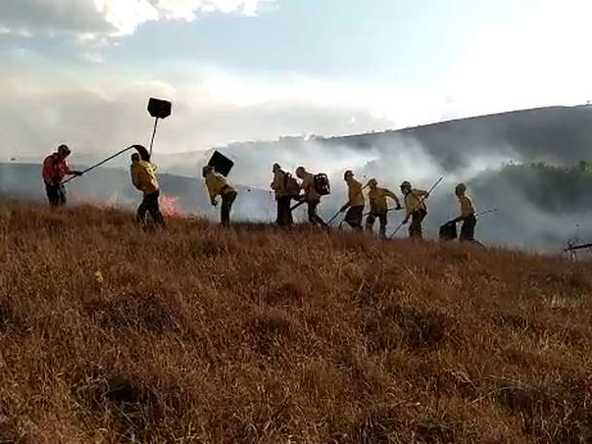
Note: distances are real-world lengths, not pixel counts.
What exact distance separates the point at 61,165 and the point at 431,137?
142ft

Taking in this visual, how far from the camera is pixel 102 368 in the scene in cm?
420

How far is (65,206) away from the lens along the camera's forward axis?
39.9ft

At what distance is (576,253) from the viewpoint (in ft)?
45.0

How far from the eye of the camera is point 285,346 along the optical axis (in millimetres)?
5039

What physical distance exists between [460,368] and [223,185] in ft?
25.3

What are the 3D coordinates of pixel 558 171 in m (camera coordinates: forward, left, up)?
(37.08, -14.39, 2.80)

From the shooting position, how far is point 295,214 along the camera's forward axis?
48.4ft

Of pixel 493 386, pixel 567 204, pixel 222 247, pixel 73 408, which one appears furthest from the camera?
pixel 567 204

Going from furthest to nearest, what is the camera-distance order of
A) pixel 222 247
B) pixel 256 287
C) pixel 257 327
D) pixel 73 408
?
pixel 222 247, pixel 256 287, pixel 257 327, pixel 73 408

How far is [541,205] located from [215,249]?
101 feet

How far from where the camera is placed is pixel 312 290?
681cm

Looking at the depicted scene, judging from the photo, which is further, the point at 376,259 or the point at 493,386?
the point at 376,259

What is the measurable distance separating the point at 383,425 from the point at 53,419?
5.86 feet

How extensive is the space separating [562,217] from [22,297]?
32.8m

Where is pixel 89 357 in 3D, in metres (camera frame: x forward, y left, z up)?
(4.41, 1.34, -0.88)

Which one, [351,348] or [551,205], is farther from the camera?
[551,205]

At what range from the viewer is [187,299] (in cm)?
592

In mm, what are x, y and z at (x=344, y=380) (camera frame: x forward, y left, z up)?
(4499, -323, -1057)

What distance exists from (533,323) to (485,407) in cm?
244

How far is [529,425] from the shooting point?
413 cm

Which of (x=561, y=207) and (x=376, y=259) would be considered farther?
(x=561, y=207)

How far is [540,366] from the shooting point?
5178mm
